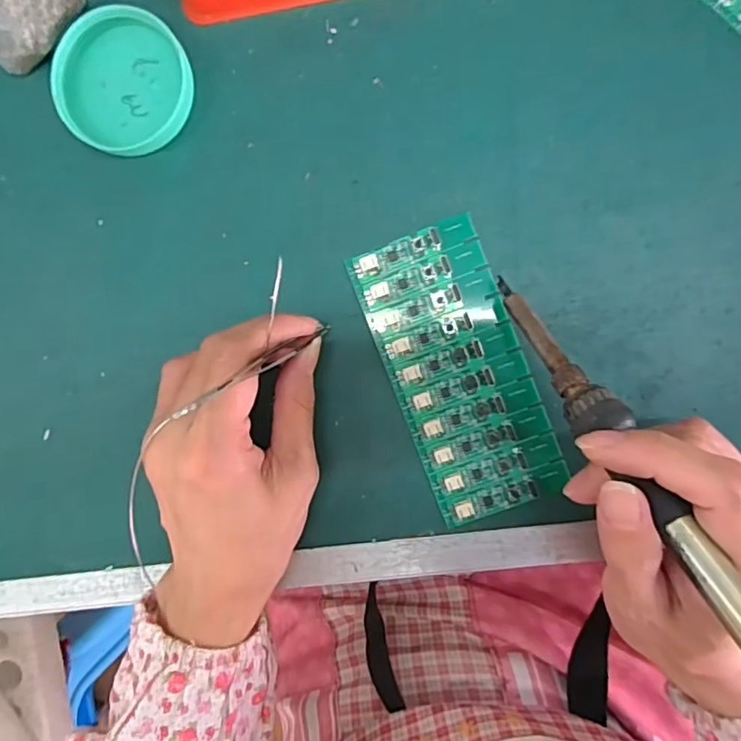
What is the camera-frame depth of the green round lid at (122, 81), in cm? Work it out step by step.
Edge pixels: (123, 4), (124, 157)
Actual span across the line of sight ≈ 7.5 cm
Apparent span = √((124 − 123)² + (157 − 4)²) = 153 px
Focal length ≈ 570 px
Distance from the camera = focal length × actual span ÷ apparent span = 570 × 7.5 ÷ 153 = 27.9 cm
